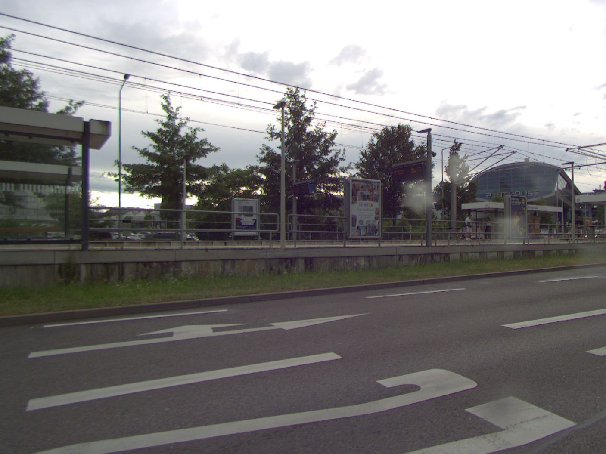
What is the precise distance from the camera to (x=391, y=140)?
147 ft

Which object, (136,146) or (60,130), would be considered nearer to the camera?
(60,130)

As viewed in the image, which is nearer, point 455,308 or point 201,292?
point 455,308

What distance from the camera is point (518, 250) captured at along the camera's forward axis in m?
18.0

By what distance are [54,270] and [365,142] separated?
39.8m

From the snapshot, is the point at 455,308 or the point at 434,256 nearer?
the point at 455,308

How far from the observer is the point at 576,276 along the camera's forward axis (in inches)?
480

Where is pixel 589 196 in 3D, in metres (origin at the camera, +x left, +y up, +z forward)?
(-16.95, 1.77, 23.68)

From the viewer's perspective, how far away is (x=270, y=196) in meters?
39.9

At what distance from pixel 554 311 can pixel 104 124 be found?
9824 mm

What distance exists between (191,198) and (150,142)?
10.1 metres

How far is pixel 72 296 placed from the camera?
823 centimetres

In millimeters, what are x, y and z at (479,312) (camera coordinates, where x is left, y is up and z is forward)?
(-3119, -1446, 7234)

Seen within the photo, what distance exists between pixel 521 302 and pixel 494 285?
7.94ft

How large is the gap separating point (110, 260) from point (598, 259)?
715 inches

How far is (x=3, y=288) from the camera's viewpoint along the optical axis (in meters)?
8.50

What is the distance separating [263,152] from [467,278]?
28.1 meters

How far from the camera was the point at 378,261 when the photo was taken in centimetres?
1373

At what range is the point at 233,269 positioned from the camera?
432 inches

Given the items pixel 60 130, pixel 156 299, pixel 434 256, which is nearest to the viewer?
pixel 156 299

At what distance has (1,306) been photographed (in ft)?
24.1

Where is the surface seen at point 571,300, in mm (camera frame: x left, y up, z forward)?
(-5599, -1477, 8378)

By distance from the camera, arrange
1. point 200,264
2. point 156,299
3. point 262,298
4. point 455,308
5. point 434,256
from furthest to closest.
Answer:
point 434,256 → point 200,264 → point 262,298 → point 156,299 → point 455,308
